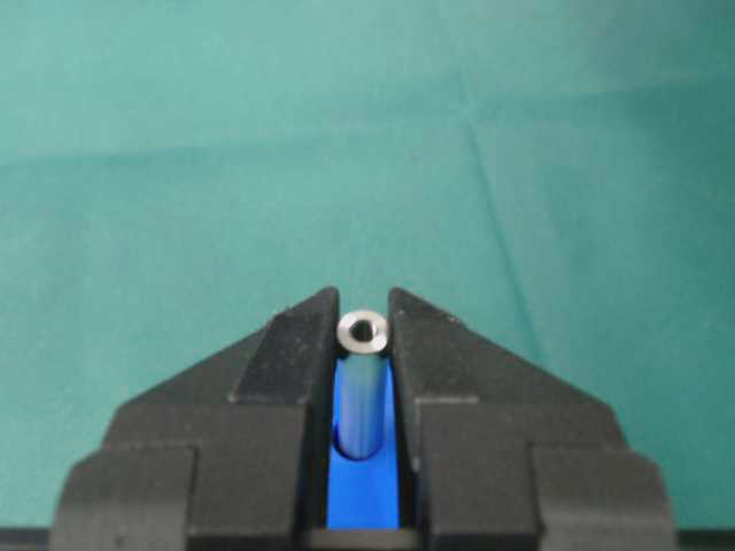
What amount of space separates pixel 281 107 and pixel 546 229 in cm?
12.5

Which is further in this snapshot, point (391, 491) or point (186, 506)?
point (391, 491)

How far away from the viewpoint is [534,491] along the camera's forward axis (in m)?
0.080

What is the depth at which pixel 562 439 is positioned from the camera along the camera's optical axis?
87mm

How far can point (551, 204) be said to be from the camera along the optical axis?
0.297 meters

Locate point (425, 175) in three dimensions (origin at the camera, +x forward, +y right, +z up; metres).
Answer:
(0.305, 0.026, 0.045)

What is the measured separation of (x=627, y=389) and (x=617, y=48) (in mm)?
179

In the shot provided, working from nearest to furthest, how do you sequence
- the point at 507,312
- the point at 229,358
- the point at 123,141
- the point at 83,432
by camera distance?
the point at 229,358
the point at 83,432
the point at 507,312
the point at 123,141

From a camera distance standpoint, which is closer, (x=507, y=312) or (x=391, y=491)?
(x=391, y=491)

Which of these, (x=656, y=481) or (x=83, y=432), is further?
(x=83, y=432)

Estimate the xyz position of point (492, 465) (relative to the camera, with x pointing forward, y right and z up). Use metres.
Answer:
(0.082, 0.014, -0.020)

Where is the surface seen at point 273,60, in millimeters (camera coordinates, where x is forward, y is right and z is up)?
(343, -41, 104)

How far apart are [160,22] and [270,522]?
329 mm

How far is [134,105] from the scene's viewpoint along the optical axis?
12.83 inches

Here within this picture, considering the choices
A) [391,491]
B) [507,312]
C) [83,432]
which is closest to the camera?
[391,491]

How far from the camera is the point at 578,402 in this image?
97 mm

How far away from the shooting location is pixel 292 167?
1.005ft

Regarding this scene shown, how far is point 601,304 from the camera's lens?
271mm

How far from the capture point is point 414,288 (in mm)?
274

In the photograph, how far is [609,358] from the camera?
0.258 m

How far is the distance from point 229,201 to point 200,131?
42 mm

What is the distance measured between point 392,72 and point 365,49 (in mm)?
20

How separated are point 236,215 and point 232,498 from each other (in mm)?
222
